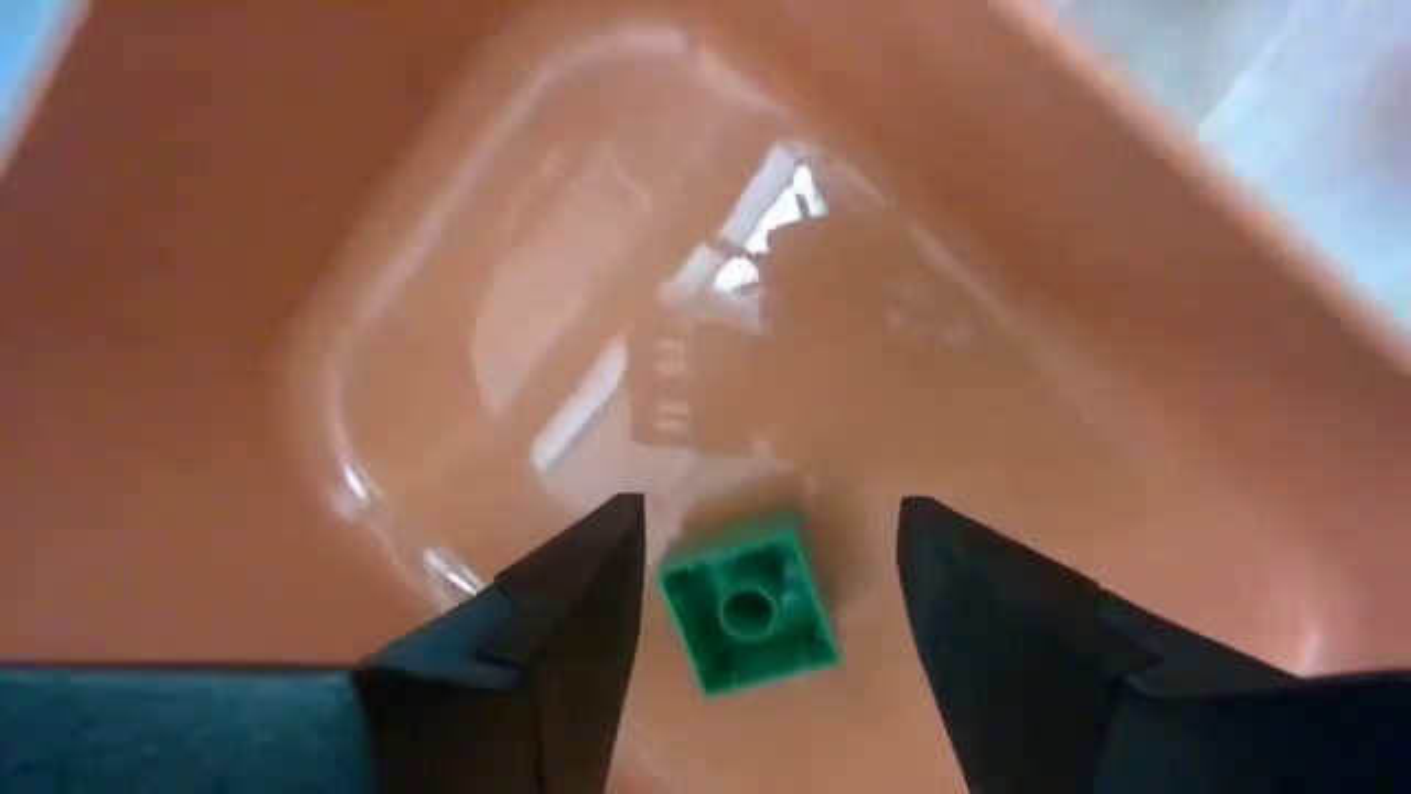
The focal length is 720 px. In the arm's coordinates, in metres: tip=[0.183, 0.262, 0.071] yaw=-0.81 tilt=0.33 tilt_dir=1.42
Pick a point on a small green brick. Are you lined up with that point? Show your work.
Small green brick: at (750, 623)
Spot straight below the gripper: (809, 460)
Error right in the picture ≈ -0.011 m
Error up in the picture ≈ -0.032 m
Picture right, in the arm's axes = (cos(yaw), sin(yaw)) = (cos(-0.81), sin(-0.81)) = (0.689, -0.724)
Picture up, in the arm's axes = (-sin(yaw), cos(yaw)) = (0.724, 0.689)
Move = error right * picture right + error up * picture up = -0.011 * (0.689, -0.724) + (-0.032) * (0.724, 0.689) = (-0.031, -0.014) m
Goal = tip + move = (0.183, 0.262) + (-0.031, -0.014) = (0.152, 0.248) m
Length of the move = sqrt((-0.031)^2 + (-0.014)^2) = 0.034 m
Lined up (within 0.02 m)? 0.034 >= 0.02, so no
